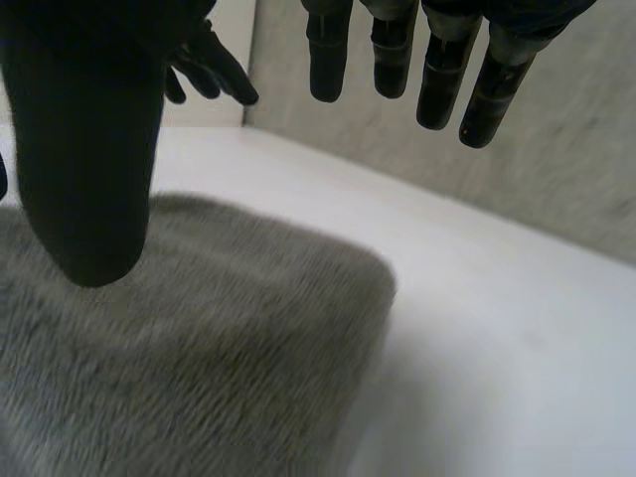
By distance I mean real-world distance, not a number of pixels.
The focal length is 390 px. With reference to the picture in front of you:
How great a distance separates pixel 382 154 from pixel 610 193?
0.37 m

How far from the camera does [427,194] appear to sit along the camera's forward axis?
0.69 m

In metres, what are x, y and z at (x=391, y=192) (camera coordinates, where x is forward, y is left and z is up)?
(0.680, -0.132, 0.074)

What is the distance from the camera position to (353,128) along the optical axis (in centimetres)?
78.2

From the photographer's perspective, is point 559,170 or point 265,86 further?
point 265,86

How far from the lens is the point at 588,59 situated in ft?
1.71

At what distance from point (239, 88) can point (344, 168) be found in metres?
0.49

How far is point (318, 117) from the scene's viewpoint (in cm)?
83.2

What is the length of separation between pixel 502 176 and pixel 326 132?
363 mm

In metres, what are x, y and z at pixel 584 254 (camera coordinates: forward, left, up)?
(0.541, -0.377, -0.027)

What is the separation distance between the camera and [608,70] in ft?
1.68

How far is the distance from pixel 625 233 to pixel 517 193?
0.487ft

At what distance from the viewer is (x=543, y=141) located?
575 mm

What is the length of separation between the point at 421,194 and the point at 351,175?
0.440 ft

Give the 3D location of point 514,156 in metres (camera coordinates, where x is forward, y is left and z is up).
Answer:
(0.603, -0.309, 0.122)

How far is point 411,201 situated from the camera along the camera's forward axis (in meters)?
0.65

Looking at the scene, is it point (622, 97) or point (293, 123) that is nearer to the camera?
point (622, 97)

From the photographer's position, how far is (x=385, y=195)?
66.1cm

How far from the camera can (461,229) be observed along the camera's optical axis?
0.57m

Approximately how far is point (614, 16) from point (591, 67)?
60 mm

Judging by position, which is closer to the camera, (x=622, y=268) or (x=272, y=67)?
(x=622, y=268)
